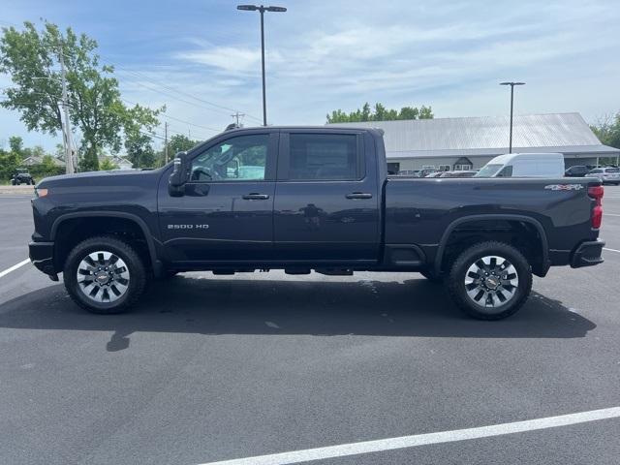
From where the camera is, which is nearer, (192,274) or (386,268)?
(386,268)

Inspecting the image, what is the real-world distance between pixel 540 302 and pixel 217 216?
4124mm

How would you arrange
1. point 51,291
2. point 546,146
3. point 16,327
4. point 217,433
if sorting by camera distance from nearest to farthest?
point 217,433
point 16,327
point 51,291
point 546,146

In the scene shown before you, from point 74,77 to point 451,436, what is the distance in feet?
195

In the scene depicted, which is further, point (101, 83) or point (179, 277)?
point (101, 83)

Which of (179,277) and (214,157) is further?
(179,277)

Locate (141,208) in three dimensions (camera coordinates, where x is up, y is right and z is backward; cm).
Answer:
(26, -183, -568)

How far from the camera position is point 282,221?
563 cm

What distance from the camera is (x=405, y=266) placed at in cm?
576

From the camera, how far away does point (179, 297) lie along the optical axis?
673cm

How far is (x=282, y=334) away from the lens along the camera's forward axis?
17.3 ft

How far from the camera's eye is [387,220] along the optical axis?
5.63m

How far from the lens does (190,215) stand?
5652 millimetres

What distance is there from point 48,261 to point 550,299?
608 centimetres

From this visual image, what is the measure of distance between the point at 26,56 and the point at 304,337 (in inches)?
2329

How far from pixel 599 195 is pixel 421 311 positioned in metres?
2.30

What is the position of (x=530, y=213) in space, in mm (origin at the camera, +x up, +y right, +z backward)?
(202, 2361, -5582)

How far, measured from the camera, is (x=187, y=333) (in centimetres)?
529

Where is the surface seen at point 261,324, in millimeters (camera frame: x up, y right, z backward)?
(-987, -528, -5617)

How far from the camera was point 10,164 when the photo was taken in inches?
2630

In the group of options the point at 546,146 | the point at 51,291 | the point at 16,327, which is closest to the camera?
the point at 16,327

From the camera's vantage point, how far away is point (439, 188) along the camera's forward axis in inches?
220

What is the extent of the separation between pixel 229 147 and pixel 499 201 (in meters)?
3.00
